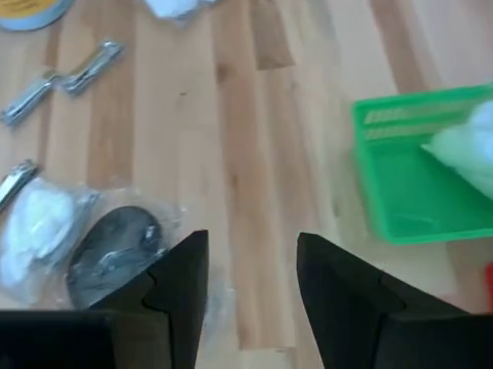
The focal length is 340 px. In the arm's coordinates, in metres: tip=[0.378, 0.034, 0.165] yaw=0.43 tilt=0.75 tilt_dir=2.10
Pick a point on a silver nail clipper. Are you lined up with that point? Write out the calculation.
Silver nail clipper: pixel (26, 170)
Where the gripper would land if lowered straight down: (255, 289)
Error right in the picture ~ -0.219 m
Error up in the picture ~ 0.113 m
Picture right, in the arm's axes = (cos(yaw), sin(yaw)) = (cos(0.43), sin(0.43)) = (0.909, 0.417)
Picture up, in the arm's axes = (-sin(yaw), cos(yaw)) = (-0.417, 0.909)
Move = error right * picture right + error up * picture up = -0.219 * (0.909, 0.417) + 0.113 * (-0.417, 0.909) = (-0.246, 0.011) m
New position = tip + move = (0.378, 0.034) + (-0.246, 0.011) = (0.132, 0.045) m
Distance to move = sqrt((-0.246)**2 + 0.011**2) = 0.246 m
Lined up (within 0.02 m)? 0.246 >= 0.02, so no
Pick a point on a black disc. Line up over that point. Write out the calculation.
Black disc: pixel (116, 250)
Where the gripper would land if lowered straight down: (255, 289)
Error right in the picture ~ -0.115 m
Error up in the picture ~ 0.031 m
Picture right, in the arm's axes = (cos(yaw), sin(yaw)) = (cos(0.43), sin(0.43)) = (0.909, 0.417)
Picture up, in the arm's axes = (-sin(yaw), cos(yaw)) = (-0.417, 0.909)
Move = error right * picture right + error up * picture up = -0.115 * (0.909, 0.417) + 0.031 * (-0.417, 0.909) = (-0.117, -0.020) m
New position = tip + move = (0.378, 0.034) + (-0.117, -0.020) = (0.261, 0.014) m
Distance to move = sqrt((-0.117)**2 + (-0.020)**2) = 0.119 m
Lined up to begin with (within 0.02 m)? 0.119 >= 0.02, so no
